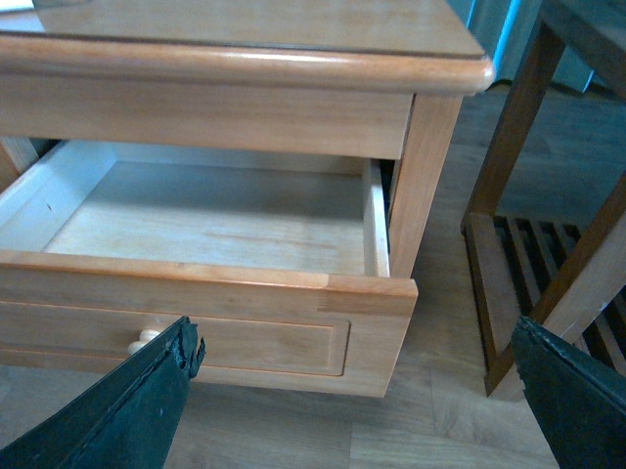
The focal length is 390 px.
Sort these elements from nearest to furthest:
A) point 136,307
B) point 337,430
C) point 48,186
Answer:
point 136,307
point 48,186
point 337,430

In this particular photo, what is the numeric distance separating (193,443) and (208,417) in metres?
0.039

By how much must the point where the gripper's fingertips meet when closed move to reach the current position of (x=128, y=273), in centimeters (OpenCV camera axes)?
(-12.8, 0.0, 15.1)

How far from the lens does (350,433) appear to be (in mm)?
564

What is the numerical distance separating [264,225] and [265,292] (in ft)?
0.674

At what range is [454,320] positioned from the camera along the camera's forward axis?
70.7 centimetres

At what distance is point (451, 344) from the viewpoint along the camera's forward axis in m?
0.673

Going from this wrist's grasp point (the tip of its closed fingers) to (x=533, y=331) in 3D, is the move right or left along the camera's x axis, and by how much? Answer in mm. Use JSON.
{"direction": "right", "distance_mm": 44}

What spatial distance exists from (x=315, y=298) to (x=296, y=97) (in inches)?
6.35

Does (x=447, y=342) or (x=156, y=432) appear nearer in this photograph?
(x=156, y=432)

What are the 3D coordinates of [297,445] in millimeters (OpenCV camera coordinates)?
(-23, 294, 552)

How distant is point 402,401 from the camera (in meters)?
0.600

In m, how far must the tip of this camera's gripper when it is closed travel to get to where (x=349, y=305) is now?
0.154

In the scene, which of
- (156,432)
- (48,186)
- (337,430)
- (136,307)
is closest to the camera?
(156,432)

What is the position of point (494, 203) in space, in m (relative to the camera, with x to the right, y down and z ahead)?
(0.381, -0.075, 0.819)

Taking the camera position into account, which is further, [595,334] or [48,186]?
[595,334]

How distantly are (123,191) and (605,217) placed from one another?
1.740ft

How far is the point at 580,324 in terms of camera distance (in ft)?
1.490

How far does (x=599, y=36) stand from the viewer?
0.424 meters

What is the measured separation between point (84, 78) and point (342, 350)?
295 millimetres

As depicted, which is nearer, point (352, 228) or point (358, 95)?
point (358, 95)

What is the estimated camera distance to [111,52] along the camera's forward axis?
11.22 inches

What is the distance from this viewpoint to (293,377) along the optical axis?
32.4cm

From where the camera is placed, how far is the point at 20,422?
22.42 inches

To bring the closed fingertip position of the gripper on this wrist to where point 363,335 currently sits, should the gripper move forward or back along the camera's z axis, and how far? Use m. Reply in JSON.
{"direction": "forward", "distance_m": 0.174}

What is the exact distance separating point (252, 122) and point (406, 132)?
0.130 metres

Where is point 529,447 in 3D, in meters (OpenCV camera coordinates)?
(0.311, 0.301, 0.555)
